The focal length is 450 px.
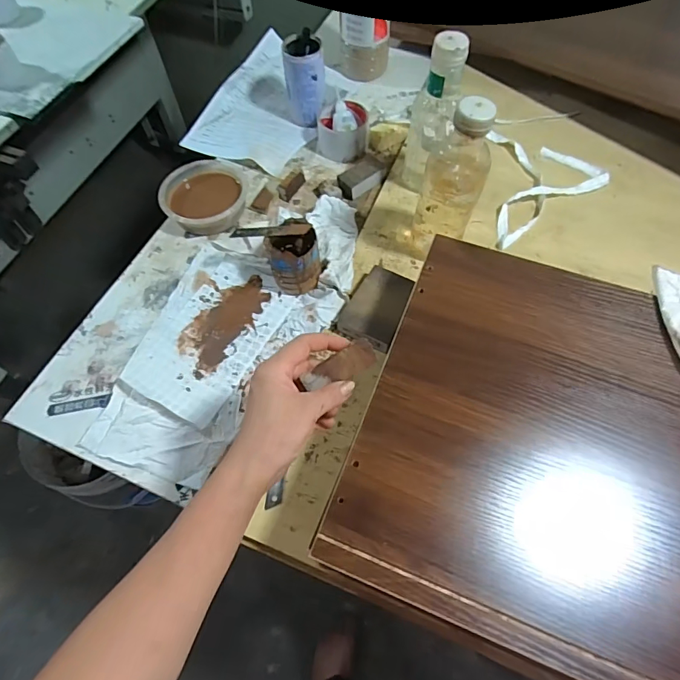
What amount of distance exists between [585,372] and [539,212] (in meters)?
0.315

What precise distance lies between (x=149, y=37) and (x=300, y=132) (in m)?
1.175

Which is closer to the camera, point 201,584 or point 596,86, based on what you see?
point 201,584

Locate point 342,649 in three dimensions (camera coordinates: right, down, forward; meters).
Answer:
(0.005, 0.751, 1.081)

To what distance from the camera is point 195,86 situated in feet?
5.522

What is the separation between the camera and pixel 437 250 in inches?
19.49

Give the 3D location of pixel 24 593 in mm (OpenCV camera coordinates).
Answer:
(-875, 703, 1236)

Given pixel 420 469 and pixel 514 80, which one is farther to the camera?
pixel 514 80

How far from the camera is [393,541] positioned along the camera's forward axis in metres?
0.349

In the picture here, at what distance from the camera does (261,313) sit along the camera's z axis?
59.4 centimetres

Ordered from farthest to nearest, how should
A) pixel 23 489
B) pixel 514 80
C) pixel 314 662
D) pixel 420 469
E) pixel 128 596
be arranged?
pixel 23 489 > pixel 314 662 > pixel 514 80 > pixel 420 469 > pixel 128 596

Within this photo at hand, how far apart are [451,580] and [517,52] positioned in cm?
88.8

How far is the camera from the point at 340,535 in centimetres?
35.3

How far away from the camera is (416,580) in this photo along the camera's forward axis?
1.102 feet

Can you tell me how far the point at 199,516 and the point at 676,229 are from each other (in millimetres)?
695

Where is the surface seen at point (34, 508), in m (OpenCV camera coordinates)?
(-0.914, 0.505, 1.335)

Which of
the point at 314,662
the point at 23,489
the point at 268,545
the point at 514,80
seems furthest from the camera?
the point at 23,489

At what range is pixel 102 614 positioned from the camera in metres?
0.301

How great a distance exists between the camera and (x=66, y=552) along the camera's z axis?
4.297 ft

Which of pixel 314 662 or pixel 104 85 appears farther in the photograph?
pixel 104 85

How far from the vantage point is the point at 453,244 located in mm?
504

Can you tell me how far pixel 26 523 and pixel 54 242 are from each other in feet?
3.432

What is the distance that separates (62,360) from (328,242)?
38.3cm
